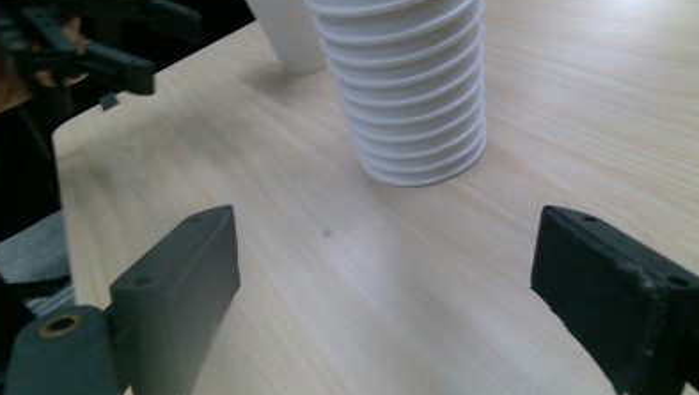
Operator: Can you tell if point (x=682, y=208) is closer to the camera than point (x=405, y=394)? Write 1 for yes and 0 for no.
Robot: 0
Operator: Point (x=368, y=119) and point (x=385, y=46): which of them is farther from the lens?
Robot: point (x=368, y=119)
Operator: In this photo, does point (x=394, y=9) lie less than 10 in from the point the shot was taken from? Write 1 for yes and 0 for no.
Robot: 1
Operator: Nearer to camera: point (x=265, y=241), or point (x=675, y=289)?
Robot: point (x=675, y=289)
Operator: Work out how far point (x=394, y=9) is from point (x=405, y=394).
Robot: approximately 6.4 in
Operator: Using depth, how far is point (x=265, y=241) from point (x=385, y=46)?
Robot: approximately 5.3 in
